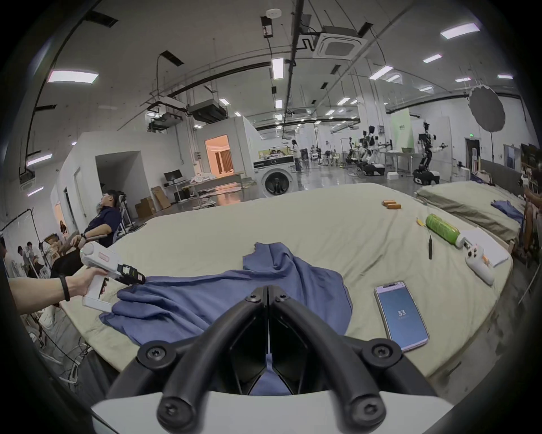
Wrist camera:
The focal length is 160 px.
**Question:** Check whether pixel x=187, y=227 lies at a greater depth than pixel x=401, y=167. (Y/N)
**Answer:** N

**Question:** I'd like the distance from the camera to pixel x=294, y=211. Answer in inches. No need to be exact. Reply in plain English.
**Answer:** Around 31 inches.

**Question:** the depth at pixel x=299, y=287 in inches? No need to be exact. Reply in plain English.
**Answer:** I'd say 12 inches.

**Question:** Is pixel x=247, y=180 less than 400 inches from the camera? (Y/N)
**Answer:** Y

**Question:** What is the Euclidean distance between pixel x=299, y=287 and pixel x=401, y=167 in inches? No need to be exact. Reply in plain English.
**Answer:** approx 253 inches

